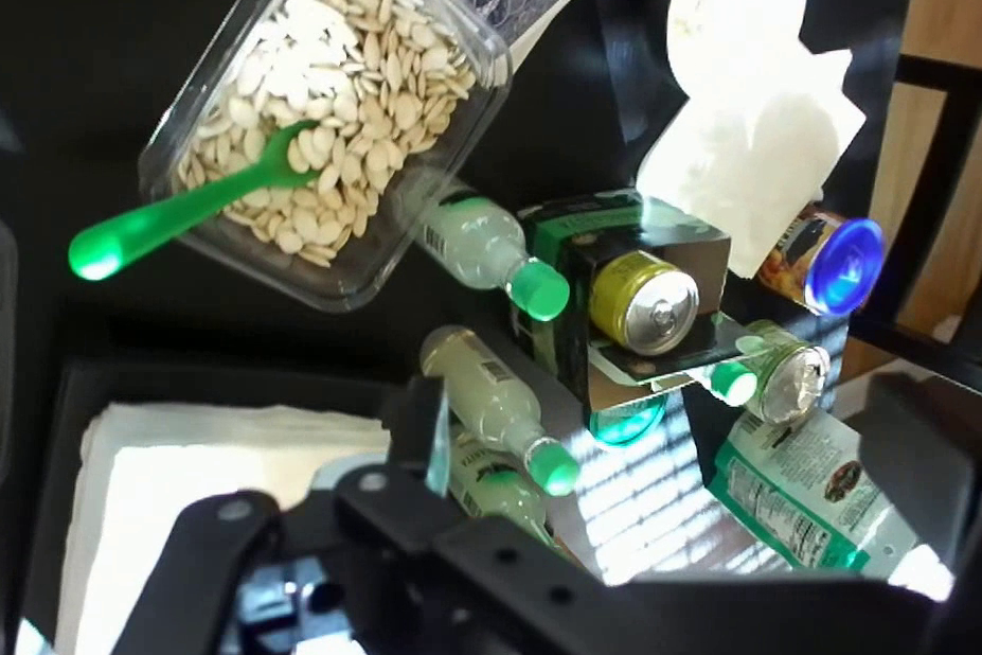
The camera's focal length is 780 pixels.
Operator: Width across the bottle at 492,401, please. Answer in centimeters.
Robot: about 4.6 cm
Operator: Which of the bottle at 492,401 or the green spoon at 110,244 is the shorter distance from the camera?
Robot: the green spoon
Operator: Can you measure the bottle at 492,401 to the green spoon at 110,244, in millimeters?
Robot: about 238 mm
